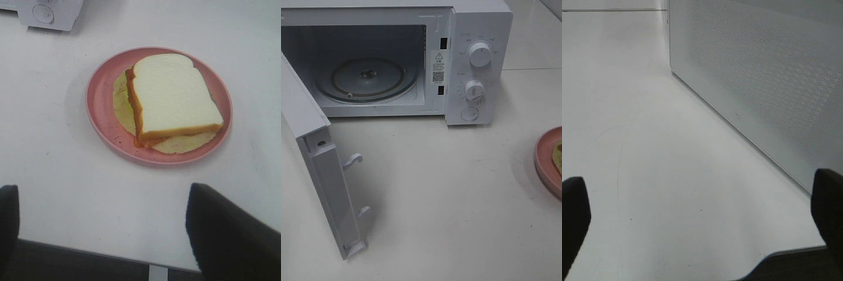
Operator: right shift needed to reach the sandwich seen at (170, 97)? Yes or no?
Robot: Yes
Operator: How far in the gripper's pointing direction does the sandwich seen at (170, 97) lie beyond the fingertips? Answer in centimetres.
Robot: Looks like 28.2 centimeters.
